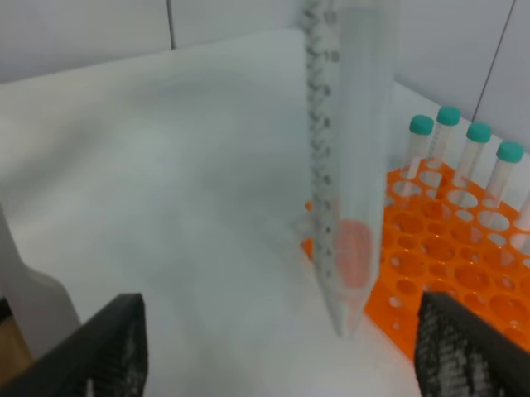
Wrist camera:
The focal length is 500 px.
Operator check: the test tube rack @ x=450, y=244 left or right of TCP?
right
What lateral offset do the fingertips have to make up to be aligned with the teal-green cap @ x=510, y=152, in cm?
21.2 cm right
What is the distance between the camera and the teal-green cap @ x=510, y=152, in cm?
42.8 cm
how far is the test tube rack in front of gripper along the direction its pointing
(in cm)
26.9 cm
